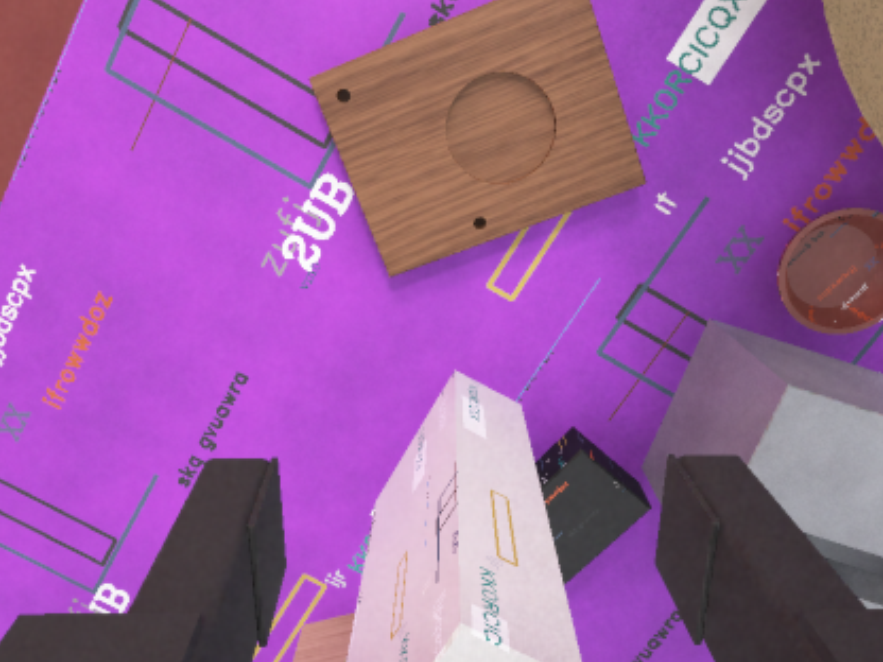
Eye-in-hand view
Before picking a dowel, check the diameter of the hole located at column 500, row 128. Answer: 4.3 centimeters
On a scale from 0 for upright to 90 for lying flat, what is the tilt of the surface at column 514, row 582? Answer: 0 deg
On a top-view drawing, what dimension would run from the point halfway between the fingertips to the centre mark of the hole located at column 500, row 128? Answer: 6.2 centimeters
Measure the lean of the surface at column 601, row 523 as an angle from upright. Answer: 90 deg
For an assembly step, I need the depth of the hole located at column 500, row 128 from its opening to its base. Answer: 0.4 centimeters
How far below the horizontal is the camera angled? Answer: 71 deg
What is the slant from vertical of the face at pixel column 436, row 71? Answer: 90 deg
